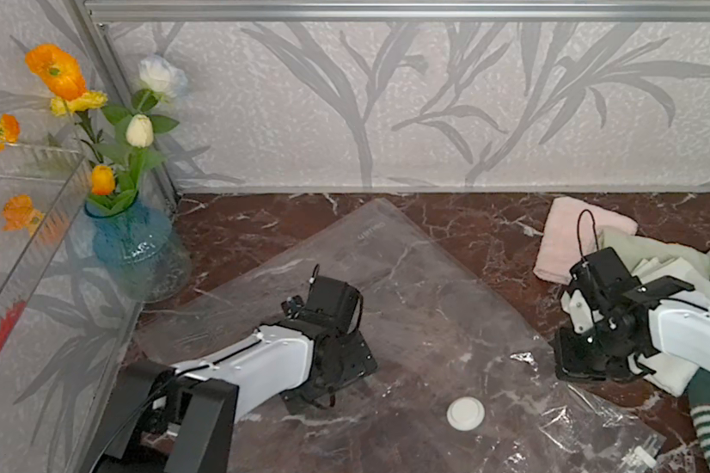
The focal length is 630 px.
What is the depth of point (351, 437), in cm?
92.3
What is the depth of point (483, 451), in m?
0.88
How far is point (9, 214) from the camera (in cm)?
77.3
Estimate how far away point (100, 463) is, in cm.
48.3
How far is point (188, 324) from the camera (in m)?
1.08
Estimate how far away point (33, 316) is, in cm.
88.6
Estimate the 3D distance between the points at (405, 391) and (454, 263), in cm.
24.5
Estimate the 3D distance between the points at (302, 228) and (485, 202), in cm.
34.9
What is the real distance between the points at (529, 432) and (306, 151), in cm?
66.1
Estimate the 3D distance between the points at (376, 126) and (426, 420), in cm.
53.9
